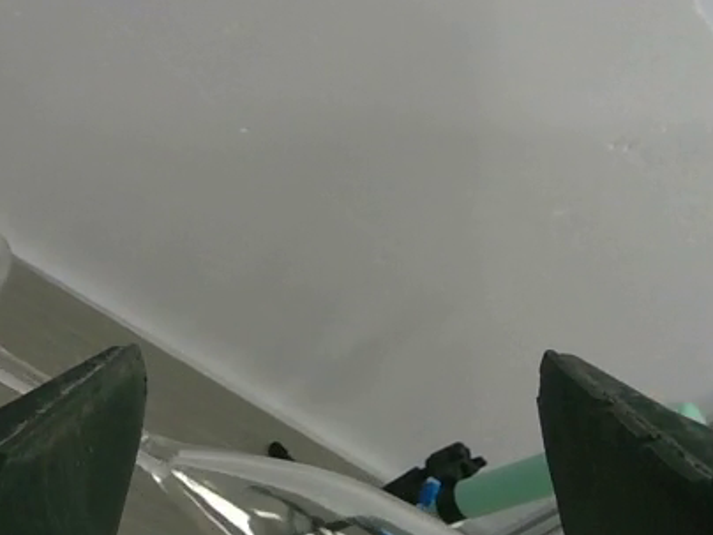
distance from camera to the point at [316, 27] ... 0.614 meters
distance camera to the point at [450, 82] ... 0.655 meters
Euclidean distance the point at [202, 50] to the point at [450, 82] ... 0.210 meters
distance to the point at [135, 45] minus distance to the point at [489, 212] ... -0.138 meters
